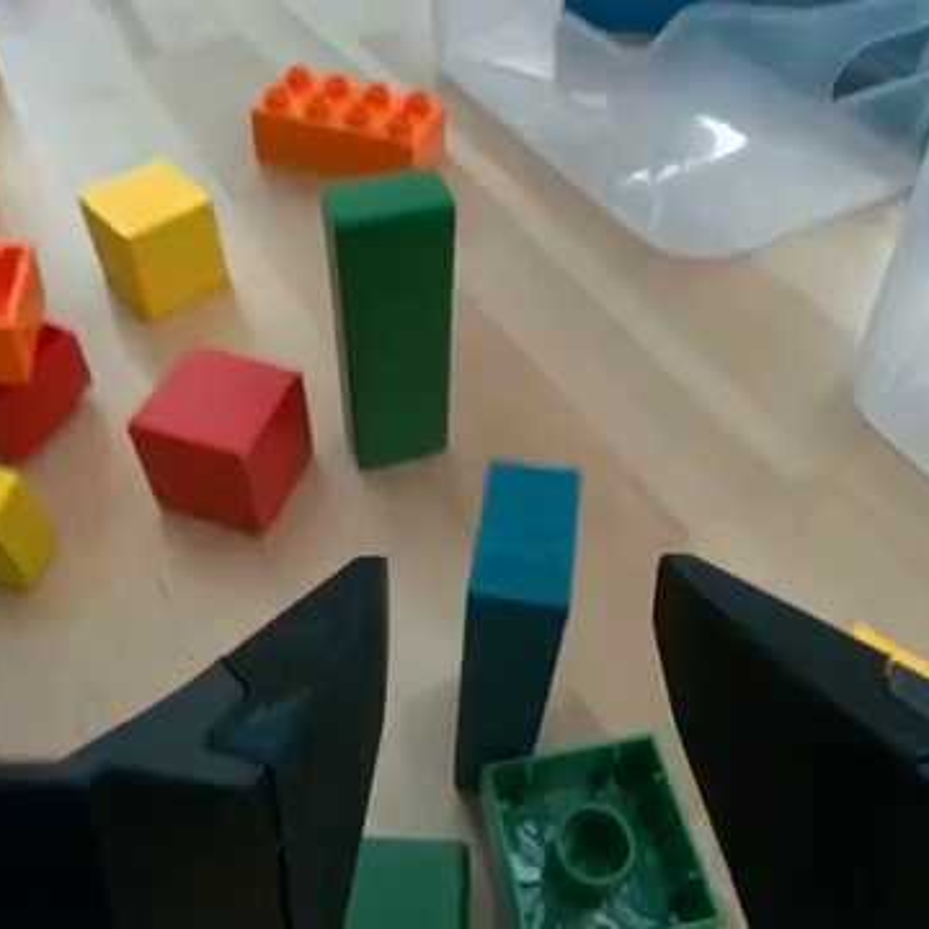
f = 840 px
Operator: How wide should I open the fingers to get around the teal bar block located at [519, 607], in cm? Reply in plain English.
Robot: From the image, the width of the teal bar block located at [519, 607] is estimated at 1.3 cm.
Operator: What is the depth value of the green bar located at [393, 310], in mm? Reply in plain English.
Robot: The distance between the lens and the green bar located at [393, 310] is 178 mm.
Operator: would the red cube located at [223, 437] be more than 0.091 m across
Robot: No
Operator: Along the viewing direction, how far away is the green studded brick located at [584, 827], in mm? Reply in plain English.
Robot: The camera is separated from the green studded brick located at [584, 827] by 142 mm.
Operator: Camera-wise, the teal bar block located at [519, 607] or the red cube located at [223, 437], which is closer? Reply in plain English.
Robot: Comparing how far the teal bar block located at [519, 607] and the red cube located at [223, 437] are from the camera, the nearer is the teal bar block.
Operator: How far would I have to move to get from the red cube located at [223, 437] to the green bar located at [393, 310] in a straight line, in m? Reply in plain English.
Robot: The distance from the red cube located at [223, 437] to the green bar located at [393, 310] is 0.047 m.
